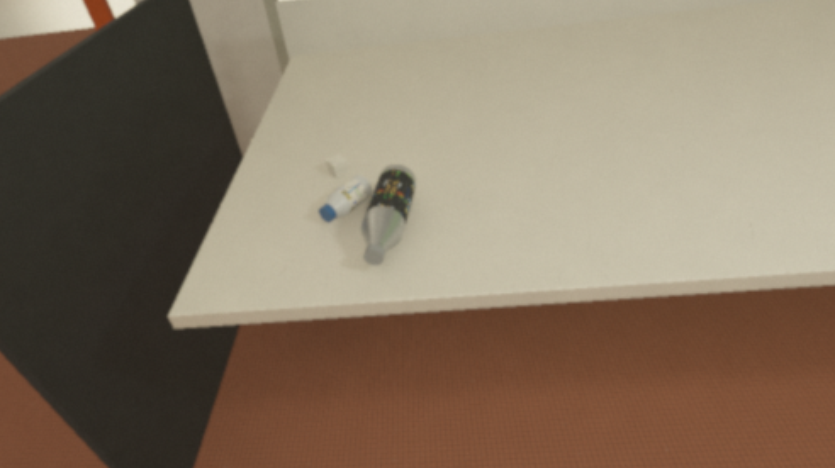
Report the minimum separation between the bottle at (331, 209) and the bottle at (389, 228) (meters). 0.013 meters.
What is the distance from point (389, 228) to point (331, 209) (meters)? 0.133 meters.
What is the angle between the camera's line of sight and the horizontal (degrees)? 39°.
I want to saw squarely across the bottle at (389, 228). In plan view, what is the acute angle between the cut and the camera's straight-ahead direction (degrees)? 82°.
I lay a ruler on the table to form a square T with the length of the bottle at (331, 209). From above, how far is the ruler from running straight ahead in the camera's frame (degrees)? 55°.
